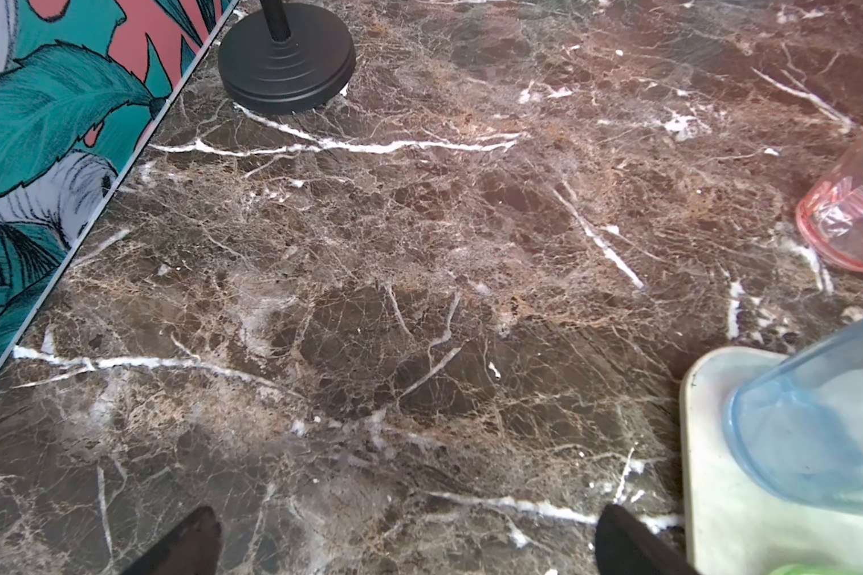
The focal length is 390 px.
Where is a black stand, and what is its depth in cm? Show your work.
Pixel: (287, 59)
Endpoints: (231, 27), (346, 84)
Size in pixels = sqrt((346 - 231)^2 + (84 - 27)^2) = 128 px
Real size: about 11.1 cm
Distance from the camera = focal length * real size / size in pixels = 390 * 11.1 / 128 = 33.8 cm
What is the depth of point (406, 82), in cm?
32.1
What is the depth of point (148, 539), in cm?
19.5
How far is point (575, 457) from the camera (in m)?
0.204
